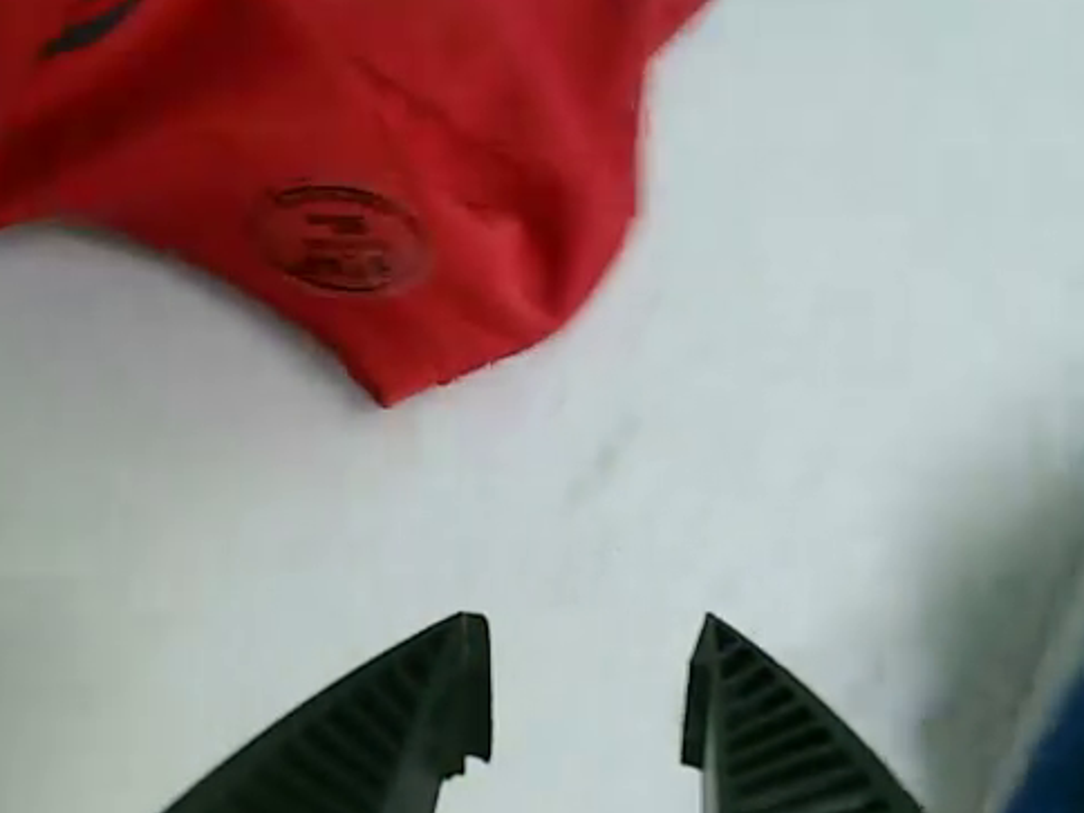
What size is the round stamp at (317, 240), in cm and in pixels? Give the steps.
Actual size ≈ 3.5 cm
Edge pixels: (256, 240), (428, 240)
Apparent size = 428 − 256 = 172 px
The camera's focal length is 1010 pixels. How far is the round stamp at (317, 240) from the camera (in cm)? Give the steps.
Distance = focal length × actual size / apparent size = 1010 × 3.5 / 172 = 20.6 cm
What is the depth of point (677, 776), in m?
0.22
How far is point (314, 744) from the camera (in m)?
0.10
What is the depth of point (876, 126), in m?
0.26
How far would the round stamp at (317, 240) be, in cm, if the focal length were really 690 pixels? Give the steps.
Distance = focal length × actual size / apparent size = 690 × 3.5 / 172 = 14.0 cm
